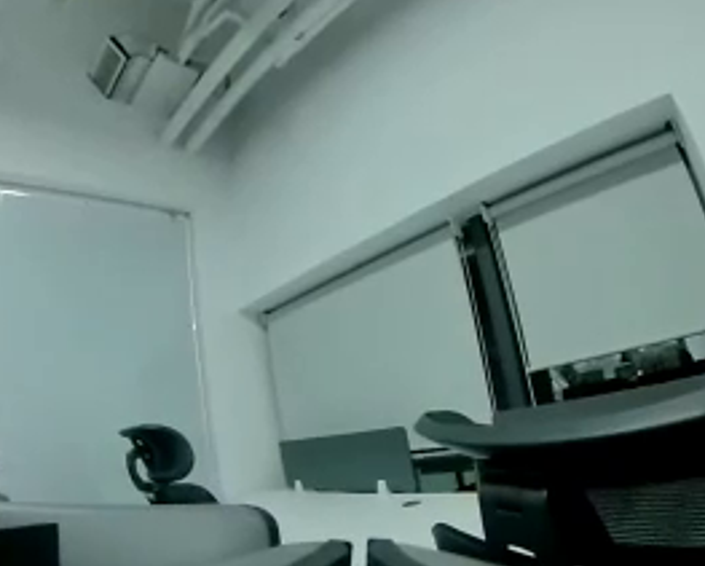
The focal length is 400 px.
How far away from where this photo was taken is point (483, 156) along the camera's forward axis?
1.417m

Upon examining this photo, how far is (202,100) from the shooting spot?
6.968 feet

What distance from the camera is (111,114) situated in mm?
2147

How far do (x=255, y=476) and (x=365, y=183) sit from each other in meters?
1.629

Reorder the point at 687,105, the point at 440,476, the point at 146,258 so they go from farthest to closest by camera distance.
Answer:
1. the point at 146,258
2. the point at 440,476
3. the point at 687,105

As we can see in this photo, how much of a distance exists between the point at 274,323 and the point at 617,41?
2.043 meters

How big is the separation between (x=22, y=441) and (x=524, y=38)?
2.582 meters

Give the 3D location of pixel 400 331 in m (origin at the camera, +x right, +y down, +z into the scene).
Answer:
(0.209, 0.206, 1.729)

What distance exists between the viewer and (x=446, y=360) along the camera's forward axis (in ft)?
5.155

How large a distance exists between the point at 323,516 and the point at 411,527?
0.410 metres

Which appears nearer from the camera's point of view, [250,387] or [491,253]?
[491,253]

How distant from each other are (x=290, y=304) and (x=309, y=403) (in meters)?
0.550

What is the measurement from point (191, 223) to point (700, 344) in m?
2.453

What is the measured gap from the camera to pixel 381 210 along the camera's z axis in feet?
5.602

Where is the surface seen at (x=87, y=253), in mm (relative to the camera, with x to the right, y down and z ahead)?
(-1339, -182, 1873)

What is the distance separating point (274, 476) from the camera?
2.103 meters

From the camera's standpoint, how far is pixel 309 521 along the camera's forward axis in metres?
1.223

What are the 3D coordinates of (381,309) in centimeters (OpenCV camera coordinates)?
(13.2, 11.8, 180.7)

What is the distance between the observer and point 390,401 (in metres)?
1.715

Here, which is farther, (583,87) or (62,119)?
(62,119)

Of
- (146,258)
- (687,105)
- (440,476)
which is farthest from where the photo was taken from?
(146,258)

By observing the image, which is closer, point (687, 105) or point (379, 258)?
point (687, 105)

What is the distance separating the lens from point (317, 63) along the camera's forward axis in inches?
82.68
